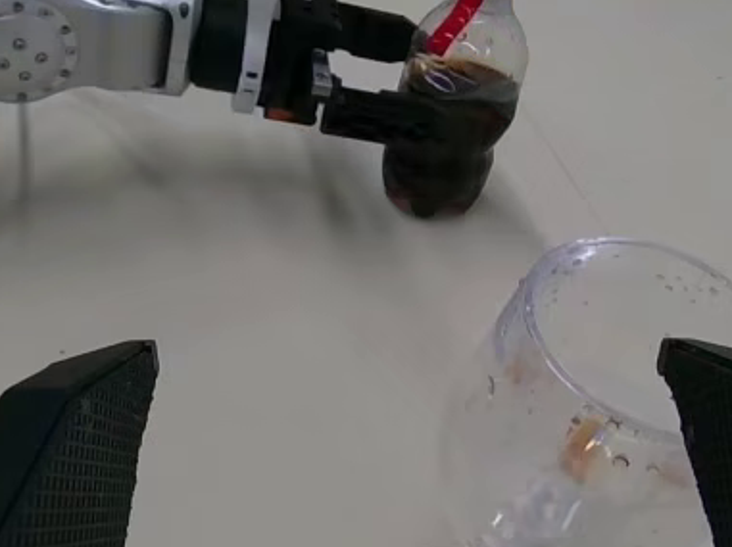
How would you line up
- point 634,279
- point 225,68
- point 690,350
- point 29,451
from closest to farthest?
point 29,451 < point 690,350 < point 634,279 < point 225,68

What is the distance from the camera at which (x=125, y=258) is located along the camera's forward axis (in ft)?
1.268

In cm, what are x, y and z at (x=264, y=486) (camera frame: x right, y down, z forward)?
(-4.2, 8.7, 30.6)

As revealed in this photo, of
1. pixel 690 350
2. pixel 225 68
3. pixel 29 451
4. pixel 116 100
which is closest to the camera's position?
pixel 29 451

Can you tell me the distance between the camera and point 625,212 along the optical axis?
1.575 ft

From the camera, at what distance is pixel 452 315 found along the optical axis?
39.1cm

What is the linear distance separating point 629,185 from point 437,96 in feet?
0.589

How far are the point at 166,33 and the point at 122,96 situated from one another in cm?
14.4

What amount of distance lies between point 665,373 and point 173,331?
0.285 meters

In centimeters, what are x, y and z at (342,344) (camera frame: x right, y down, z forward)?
(-1.1, 3.5, 36.7)

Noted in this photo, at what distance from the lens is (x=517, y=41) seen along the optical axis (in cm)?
38.9

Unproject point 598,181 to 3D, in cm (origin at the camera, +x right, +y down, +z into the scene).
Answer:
(15.0, -5.9, 49.9)

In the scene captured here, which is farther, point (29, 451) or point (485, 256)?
point (485, 256)

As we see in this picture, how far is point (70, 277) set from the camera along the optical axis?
372mm

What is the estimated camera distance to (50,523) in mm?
67

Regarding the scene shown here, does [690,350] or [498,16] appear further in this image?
[498,16]

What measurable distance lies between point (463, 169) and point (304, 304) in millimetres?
117

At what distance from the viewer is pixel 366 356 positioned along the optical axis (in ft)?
1.196

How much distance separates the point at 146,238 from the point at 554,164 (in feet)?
0.874

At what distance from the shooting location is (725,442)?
0.090 meters

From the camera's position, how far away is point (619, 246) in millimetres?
185

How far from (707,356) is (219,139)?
1.316ft
